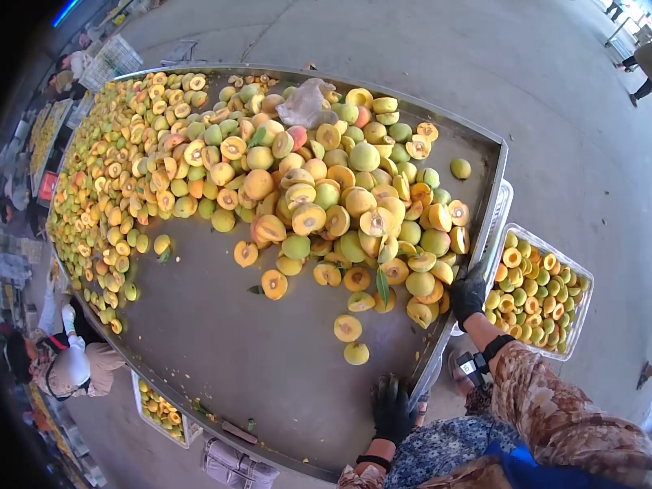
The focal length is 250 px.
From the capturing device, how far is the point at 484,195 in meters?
0.54

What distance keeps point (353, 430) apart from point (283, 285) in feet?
1.44

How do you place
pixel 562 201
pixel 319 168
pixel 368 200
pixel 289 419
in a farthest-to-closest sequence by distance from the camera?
pixel 562 201, pixel 289 419, pixel 319 168, pixel 368 200

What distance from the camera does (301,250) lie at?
1.697 feet

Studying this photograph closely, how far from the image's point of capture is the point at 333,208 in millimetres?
478

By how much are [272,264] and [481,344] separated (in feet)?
1.60

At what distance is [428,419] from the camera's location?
2.739 feet

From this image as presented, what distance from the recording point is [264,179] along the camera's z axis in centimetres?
48.9

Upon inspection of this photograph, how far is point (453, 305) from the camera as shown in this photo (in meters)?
0.47

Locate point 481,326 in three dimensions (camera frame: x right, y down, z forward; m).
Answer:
(0.278, 0.150, 0.374)

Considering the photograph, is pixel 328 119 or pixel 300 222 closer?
pixel 300 222

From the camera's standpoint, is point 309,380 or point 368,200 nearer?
point 368,200

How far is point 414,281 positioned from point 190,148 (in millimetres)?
598

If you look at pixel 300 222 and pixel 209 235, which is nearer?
pixel 300 222

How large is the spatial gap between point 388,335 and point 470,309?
0.20m

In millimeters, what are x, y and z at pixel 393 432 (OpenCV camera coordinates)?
(137, 429, 435)

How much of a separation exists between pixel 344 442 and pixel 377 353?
306mm

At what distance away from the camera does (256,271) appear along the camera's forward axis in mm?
597

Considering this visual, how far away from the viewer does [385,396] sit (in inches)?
19.24

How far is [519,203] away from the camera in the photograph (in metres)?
0.89

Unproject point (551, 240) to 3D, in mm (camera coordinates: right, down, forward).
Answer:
(1110, -34, 866)

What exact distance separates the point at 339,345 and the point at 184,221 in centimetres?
55.8

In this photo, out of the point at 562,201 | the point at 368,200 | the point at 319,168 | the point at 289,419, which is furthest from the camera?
the point at 562,201
